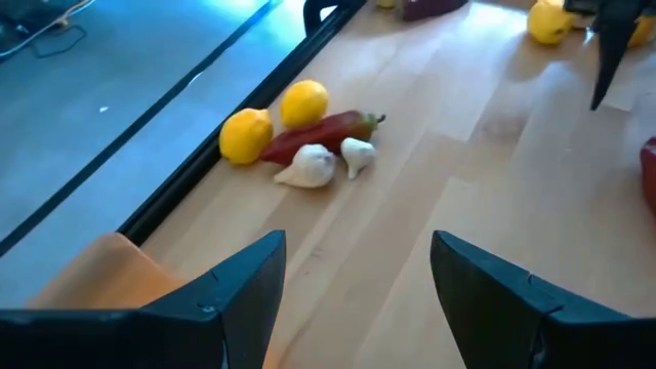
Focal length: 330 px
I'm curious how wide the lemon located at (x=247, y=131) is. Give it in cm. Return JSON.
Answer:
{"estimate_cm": 5.6}
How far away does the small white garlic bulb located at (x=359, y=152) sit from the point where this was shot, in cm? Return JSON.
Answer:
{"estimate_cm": 34.3}
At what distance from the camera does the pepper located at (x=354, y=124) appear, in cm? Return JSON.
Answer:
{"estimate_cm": 35.7}
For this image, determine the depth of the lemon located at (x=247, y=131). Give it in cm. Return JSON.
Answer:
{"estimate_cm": 35.7}
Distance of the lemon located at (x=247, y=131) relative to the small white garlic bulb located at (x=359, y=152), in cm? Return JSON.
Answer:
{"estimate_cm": 12.2}
